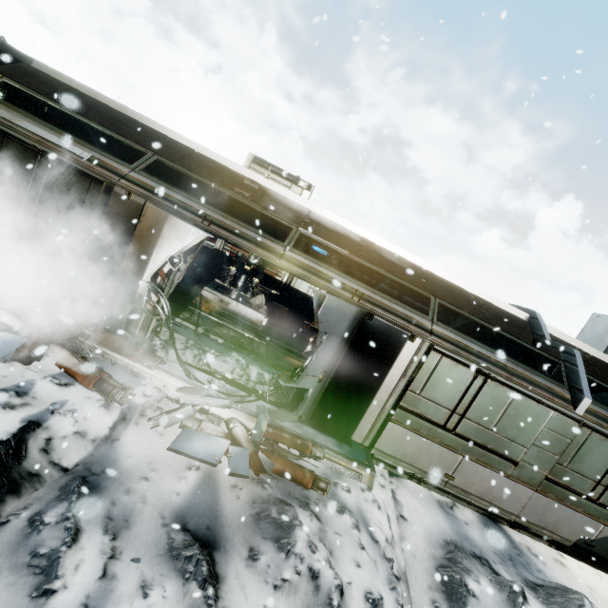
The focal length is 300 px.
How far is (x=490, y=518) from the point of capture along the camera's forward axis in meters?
6.78

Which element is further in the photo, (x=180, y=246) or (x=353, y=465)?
(x=353, y=465)

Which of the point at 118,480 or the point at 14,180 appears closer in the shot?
the point at 118,480

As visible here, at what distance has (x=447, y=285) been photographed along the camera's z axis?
876 centimetres

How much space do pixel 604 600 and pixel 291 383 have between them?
761 cm

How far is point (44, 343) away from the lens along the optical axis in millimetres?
5059

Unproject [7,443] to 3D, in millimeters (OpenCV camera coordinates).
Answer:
(-3162, 1483, 3238)

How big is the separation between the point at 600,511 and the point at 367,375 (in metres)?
6.00

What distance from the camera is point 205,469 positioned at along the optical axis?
15.1 feet

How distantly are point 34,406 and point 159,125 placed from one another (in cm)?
784

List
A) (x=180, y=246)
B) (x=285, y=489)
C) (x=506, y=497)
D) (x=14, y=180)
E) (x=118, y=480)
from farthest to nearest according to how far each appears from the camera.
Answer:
(x=506, y=497), (x=14, y=180), (x=180, y=246), (x=285, y=489), (x=118, y=480)

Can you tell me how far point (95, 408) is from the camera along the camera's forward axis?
14.7 feet

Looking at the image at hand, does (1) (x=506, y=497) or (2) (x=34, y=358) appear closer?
(2) (x=34, y=358)

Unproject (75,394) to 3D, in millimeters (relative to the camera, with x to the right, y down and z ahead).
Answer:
(-3397, 1349, 4520)

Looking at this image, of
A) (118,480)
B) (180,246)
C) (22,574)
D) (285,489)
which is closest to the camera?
(22,574)

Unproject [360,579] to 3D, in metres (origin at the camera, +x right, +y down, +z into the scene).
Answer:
(0.70, 3.39, 3.74)

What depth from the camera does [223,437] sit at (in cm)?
499

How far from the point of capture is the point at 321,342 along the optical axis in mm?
5582

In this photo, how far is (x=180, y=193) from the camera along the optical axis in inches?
254

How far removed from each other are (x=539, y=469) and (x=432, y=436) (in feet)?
7.99

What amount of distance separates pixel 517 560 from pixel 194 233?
28.5 ft

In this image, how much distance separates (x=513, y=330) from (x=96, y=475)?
9669 millimetres

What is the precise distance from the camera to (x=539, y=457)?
650 cm
